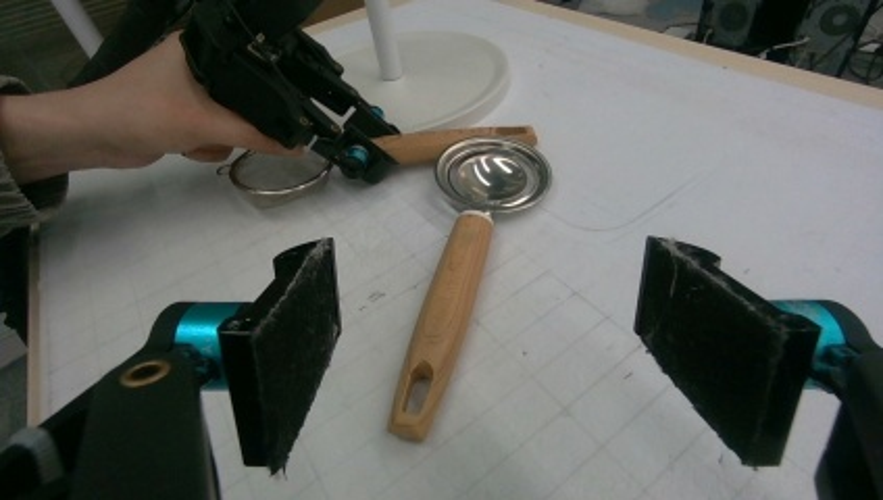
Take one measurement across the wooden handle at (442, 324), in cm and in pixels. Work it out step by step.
Physical size ≈ 2.0 cm
Edge pixels: (420, 317), (463, 332)
Apparent size = √((463 − 420)² + (332 − 317)²) = 46 px
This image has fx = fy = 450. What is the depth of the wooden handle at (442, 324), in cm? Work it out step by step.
Distance = focal length × physical size ÷ apparent size = 450 × 2.0 ÷ 46 = 19.6 cm
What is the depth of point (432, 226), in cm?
27.0
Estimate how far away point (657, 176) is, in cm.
27.6
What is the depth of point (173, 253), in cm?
28.6
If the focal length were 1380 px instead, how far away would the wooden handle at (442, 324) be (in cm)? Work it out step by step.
Distance = focal length × physical size ÷ apparent size = 1380 × 2.0 ÷ 46 = 60.0 cm
